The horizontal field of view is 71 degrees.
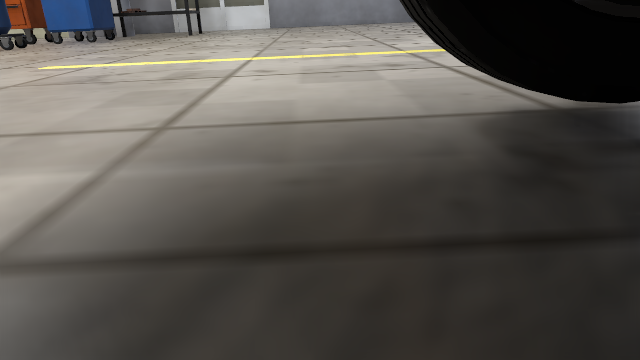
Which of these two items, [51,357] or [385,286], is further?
[385,286]

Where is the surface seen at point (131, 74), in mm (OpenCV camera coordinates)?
(-587, -328, 1399)

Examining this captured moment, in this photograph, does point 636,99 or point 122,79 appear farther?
point 122,79

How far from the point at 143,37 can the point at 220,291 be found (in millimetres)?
5099

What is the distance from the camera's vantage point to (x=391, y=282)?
26.7cm

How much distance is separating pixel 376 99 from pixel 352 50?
1.183 metres

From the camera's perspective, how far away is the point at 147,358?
21.5 centimetres

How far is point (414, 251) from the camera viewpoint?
0.300 metres

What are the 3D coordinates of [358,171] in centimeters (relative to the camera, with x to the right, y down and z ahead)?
(3.9, -0.9, 45.6)

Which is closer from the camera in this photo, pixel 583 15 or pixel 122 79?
pixel 583 15

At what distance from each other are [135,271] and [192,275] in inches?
1.56

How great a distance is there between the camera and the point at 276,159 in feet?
1.658

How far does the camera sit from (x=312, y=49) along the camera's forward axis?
2090mm

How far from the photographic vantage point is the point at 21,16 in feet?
13.133

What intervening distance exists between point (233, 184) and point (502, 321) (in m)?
0.280

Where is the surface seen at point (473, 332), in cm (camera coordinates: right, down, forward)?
(7.6, 7.6, 22.3)

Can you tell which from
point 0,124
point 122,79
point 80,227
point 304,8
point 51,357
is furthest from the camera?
point 304,8

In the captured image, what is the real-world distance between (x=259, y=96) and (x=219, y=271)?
66.8 cm

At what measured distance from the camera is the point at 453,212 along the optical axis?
1.163ft

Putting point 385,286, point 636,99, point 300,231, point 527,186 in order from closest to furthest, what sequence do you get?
point 385,286, point 300,231, point 527,186, point 636,99

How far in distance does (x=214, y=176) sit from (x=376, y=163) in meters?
0.169

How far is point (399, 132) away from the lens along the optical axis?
0.595m

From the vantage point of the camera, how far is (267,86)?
103.8cm
